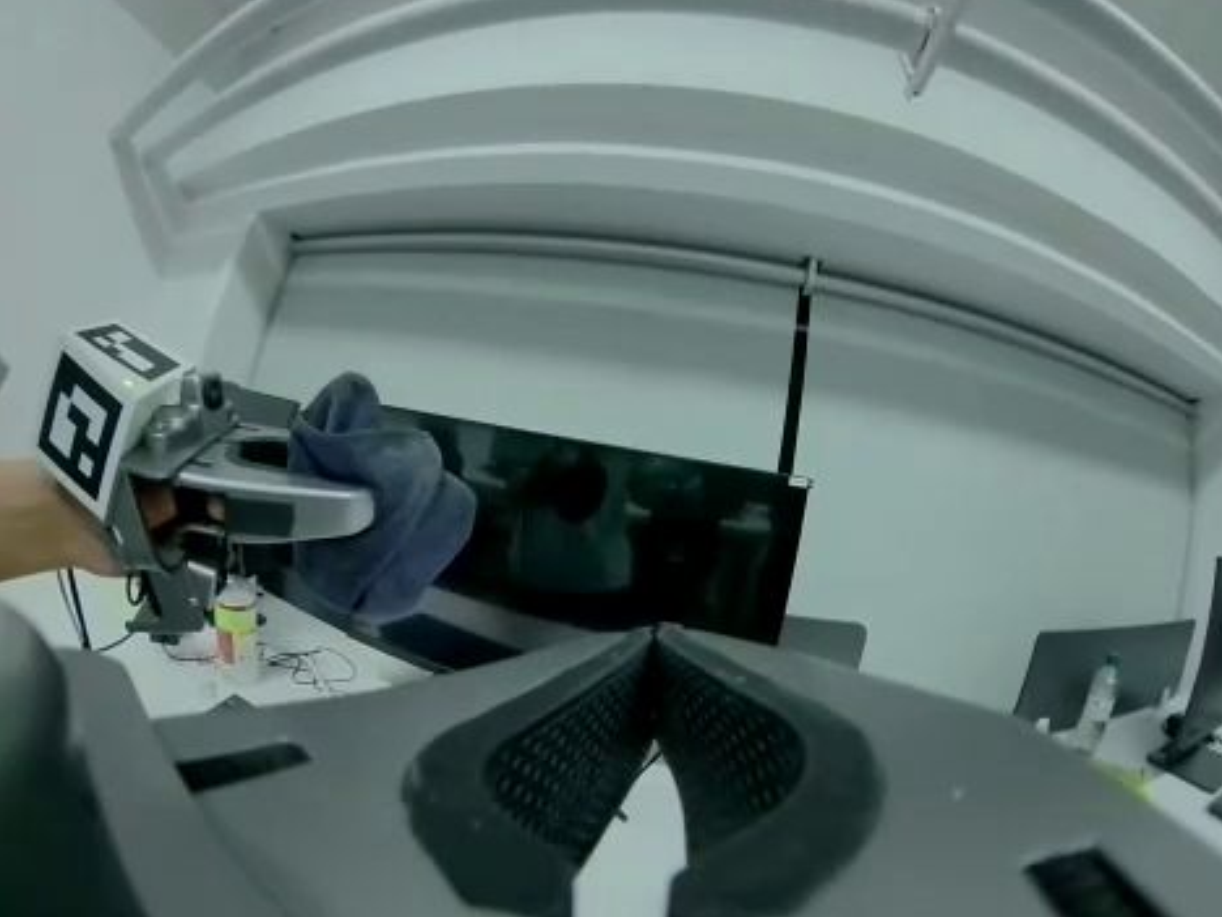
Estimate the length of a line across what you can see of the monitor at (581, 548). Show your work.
Physical span ≈ 22.8 cm
Edges: (569, 626), (599, 445)
Span in pixels = √((599 - 569)² + (626 - 445)²) = 183 px
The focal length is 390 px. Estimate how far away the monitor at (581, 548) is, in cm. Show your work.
Depth = focal length × physical span / span in pixels = 390 × 22.8 / 183 = 48.6 cm
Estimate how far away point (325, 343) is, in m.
1.000
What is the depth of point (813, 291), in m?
0.930
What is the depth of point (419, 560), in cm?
20.3
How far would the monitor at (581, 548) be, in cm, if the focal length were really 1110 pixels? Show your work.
Depth = focal length × physical span / span in pixels = 1110 × 22.8 / 183 = 138.3 cm
